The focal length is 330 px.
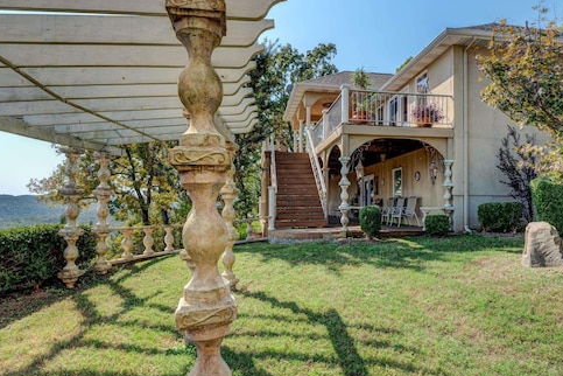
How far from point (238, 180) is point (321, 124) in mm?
7256

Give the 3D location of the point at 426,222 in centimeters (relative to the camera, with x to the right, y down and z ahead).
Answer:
(427, 101, 929)

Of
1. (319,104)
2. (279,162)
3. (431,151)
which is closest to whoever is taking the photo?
(431,151)

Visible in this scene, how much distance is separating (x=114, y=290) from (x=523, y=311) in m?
6.11

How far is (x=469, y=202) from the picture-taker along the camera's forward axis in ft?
32.8

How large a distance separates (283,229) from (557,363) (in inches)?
323

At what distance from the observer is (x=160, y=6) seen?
92.6 inches

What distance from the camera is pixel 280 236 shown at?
9.81m

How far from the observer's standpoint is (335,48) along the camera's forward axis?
89.6ft

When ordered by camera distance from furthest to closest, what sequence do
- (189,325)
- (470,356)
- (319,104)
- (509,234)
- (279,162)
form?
1. (319,104)
2. (279,162)
3. (509,234)
4. (470,356)
5. (189,325)

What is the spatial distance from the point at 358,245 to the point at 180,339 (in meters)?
5.61

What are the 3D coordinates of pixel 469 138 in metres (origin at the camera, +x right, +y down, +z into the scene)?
(6.07, -1.60, 10.10)

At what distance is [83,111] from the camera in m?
4.71

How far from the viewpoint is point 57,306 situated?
5128mm

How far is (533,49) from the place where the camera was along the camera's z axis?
200 inches

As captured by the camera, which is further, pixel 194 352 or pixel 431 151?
pixel 431 151

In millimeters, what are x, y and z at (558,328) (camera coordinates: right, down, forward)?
(3071, 1552, 3360)

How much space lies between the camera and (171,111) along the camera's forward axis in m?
5.05

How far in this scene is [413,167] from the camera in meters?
12.5

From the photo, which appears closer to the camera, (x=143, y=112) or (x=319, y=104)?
(x=143, y=112)

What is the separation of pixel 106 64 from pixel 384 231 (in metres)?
8.67

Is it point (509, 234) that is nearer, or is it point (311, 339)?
point (311, 339)

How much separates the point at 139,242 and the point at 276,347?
16149 millimetres
